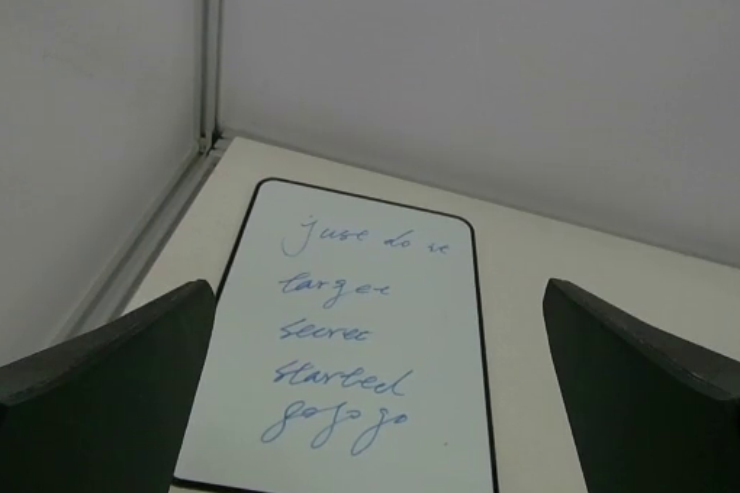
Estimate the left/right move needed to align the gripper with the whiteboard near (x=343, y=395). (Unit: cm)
3.8 left
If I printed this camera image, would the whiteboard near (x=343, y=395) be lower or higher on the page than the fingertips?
lower
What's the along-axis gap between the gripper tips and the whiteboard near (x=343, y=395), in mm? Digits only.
139
